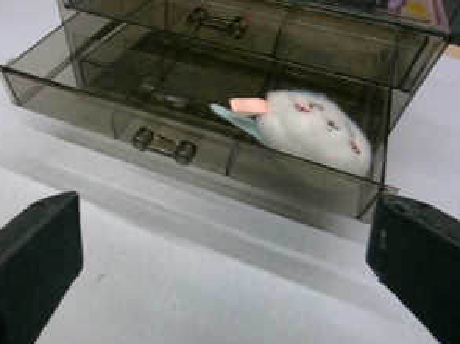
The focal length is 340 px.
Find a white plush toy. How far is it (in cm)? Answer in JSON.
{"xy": [318, 128], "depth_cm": 16.1}
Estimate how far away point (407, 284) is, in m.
0.083
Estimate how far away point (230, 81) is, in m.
0.226
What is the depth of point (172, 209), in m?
0.213
